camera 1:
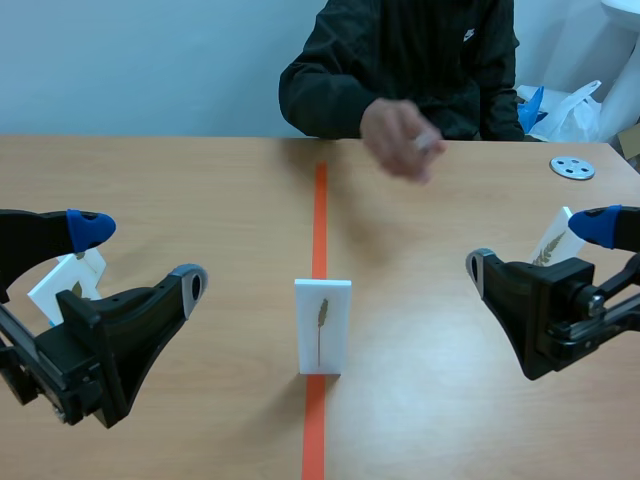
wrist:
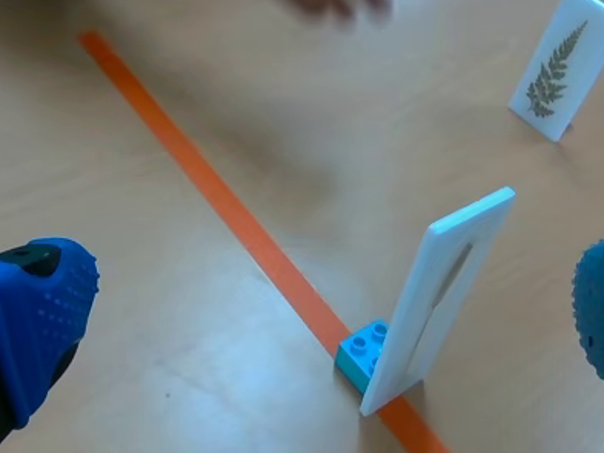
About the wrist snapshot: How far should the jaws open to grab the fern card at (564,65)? 5.5cm
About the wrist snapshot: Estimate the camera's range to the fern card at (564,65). 47.9cm
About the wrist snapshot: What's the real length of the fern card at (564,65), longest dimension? 10.9cm
